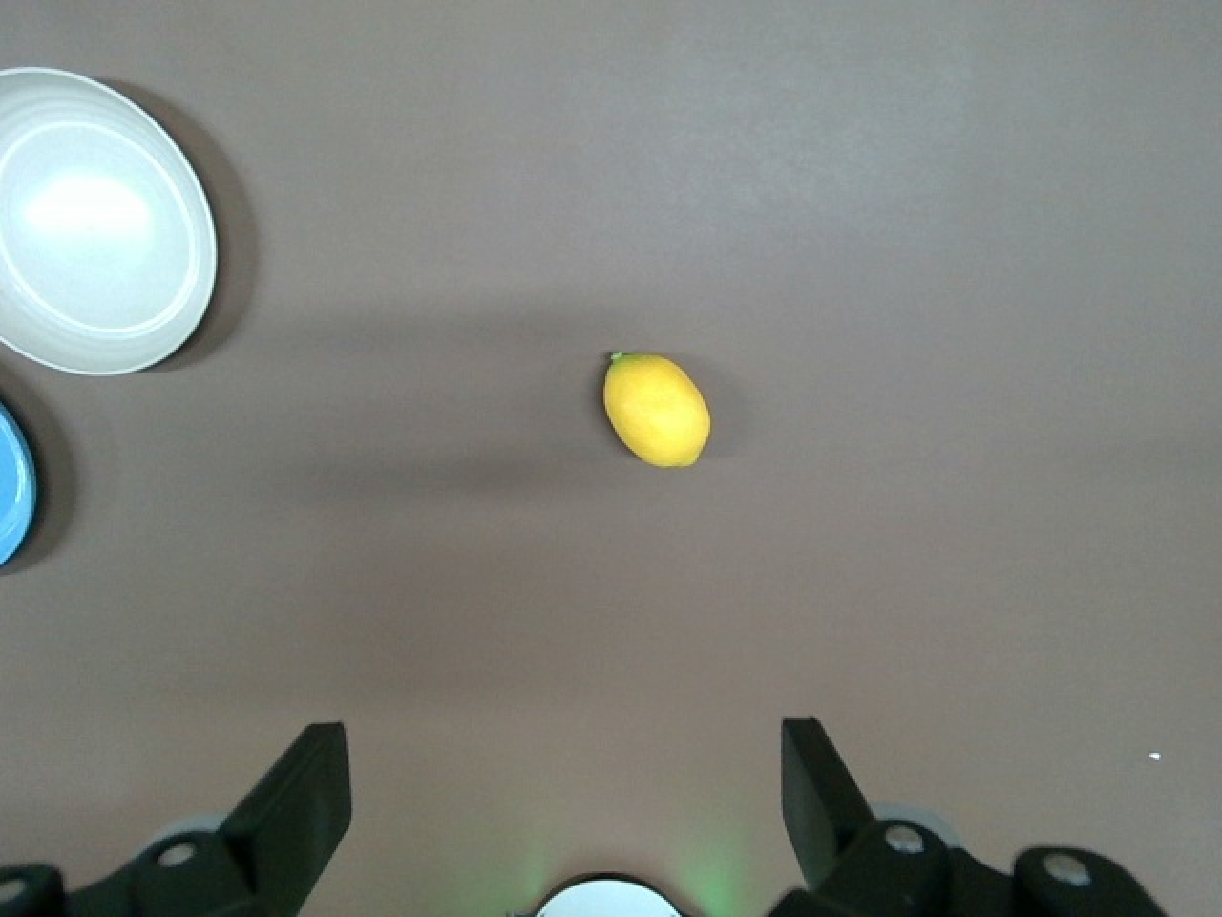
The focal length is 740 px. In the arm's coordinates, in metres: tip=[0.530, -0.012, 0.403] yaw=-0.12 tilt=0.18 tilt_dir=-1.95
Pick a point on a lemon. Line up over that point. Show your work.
Lemon: pixel (657, 409)
Where the gripper would land: (617, 404)
Gap right in the picture ≈ 0.026 m
Gap up in the picture ≈ -0.002 m
Picture right, in the arm's axes = (cos(yaw), sin(yaw)) = (cos(-0.12), sin(-0.12)) = (0.993, -0.120)
Picture up, in the arm's axes = (-sin(yaw), cos(yaw)) = (0.120, 0.993)
Move = gap right × picture right + gap up × picture up = 0.026 × (0.993, -0.120) + (-0.002) × (0.120, 0.993) = (0.026, -0.005) m
Goal = tip + move = (0.530, -0.012) + (0.026, -0.005) = (0.556, -0.017) m
Length of the move = √(0.026² + (-0.005)²) = 0.026 m
Lined up before moving (within 0.02 m)? 0.026 ≥ 0.02, so no
